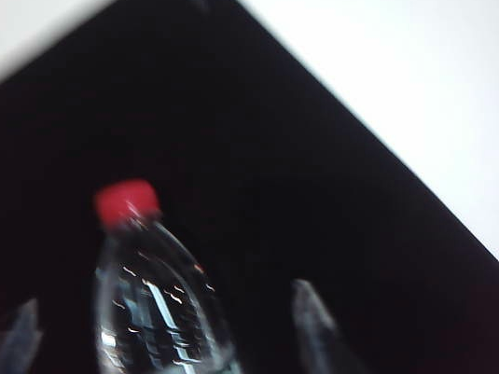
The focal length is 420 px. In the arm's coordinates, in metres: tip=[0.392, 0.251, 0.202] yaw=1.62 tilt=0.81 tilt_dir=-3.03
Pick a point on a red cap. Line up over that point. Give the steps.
Red cap: pixel (131, 199)
Going straight down, the gripper lands at: (204, 286)
Error right in the picture ≈ -0.040 m
Error up in the picture ≈ 0.042 m
Picture right, in the arm's axes = (cos(yaw), sin(yaw)) = (cos(1.62), sin(1.62)) = (-0.049, 0.999)
Picture up, in the arm's axes = (-sin(yaw), cos(yaw)) = (-0.999, -0.049)
Move = error right × picture right + error up × picture up = -0.040 × (-0.049, 0.999) + 0.042 × (-0.999, -0.049) = (-0.040, -0.042) m
Target = tip + move = (0.392, 0.251) + (-0.040, -0.042) = (0.352, 0.209) m
Distance to move = √((-0.040)² + (-0.042)²) = 0.058 m
Lined up to begin with (within 0.02 m)? 0.058 ≥ 0.02, so no
